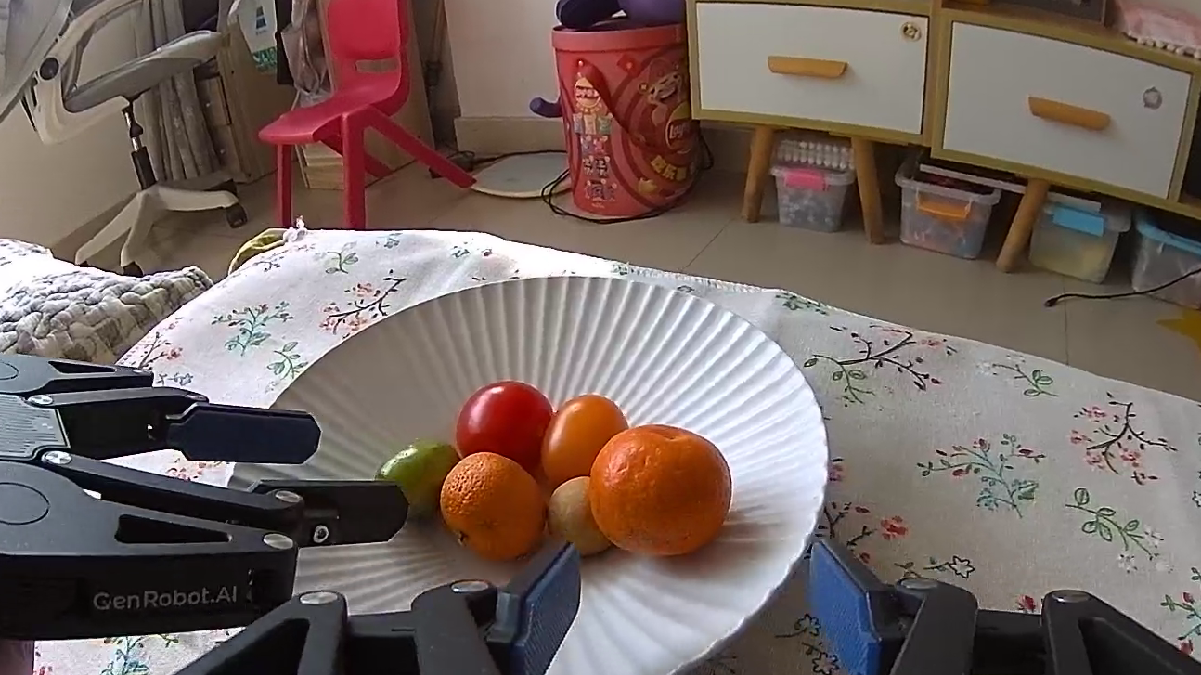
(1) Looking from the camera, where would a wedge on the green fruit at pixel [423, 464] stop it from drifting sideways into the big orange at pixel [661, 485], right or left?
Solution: Right.
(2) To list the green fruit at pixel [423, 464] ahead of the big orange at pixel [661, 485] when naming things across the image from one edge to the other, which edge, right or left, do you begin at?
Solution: Left.
